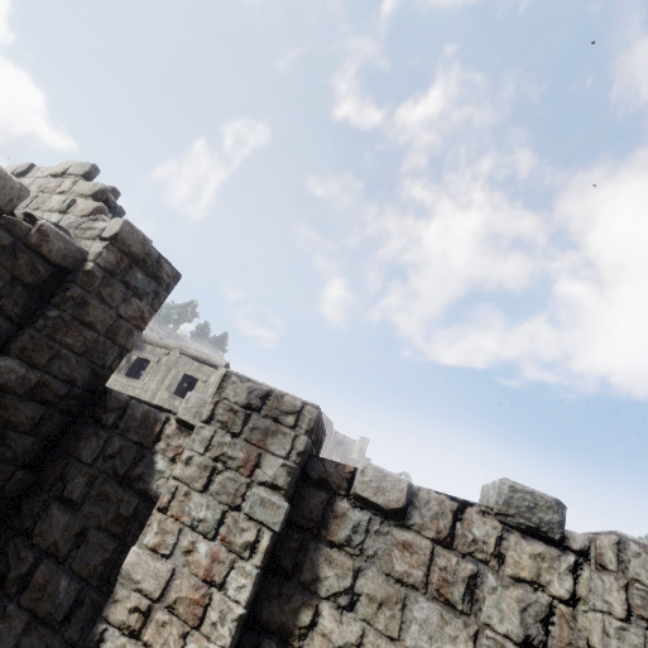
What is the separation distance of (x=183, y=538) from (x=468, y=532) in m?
2.93

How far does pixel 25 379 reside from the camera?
4.59 meters

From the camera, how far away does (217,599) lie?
389 centimetres

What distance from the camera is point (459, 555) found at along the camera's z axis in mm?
4291

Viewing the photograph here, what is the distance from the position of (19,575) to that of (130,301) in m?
3.39

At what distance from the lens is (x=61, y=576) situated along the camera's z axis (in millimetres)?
4403

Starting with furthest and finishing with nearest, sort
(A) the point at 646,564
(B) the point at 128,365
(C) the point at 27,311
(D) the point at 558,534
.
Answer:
1. (B) the point at 128,365
2. (C) the point at 27,311
3. (D) the point at 558,534
4. (A) the point at 646,564

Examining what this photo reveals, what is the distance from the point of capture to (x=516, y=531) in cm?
436

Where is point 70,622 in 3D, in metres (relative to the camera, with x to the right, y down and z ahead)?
(-2.65, 3.09, 4.21)

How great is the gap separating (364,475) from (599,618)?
2334mm

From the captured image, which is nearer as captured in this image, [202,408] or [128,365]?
[202,408]

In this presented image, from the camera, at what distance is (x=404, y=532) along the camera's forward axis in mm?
4410

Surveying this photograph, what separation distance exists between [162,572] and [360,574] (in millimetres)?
1977

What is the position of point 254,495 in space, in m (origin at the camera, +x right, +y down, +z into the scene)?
(-0.74, 1.79, 4.27)

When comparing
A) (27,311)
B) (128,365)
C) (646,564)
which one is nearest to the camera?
(646,564)

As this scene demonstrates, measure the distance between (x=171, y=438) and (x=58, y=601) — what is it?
192 cm

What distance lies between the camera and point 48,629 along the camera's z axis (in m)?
4.19

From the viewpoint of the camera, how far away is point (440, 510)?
4484 millimetres

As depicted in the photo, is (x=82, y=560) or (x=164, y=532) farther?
(x=82, y=560)

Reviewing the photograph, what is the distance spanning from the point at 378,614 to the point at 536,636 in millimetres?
1436

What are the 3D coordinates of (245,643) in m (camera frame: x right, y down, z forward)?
(-0.78, 3.11, 4.05)

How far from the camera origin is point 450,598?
413 centimetres
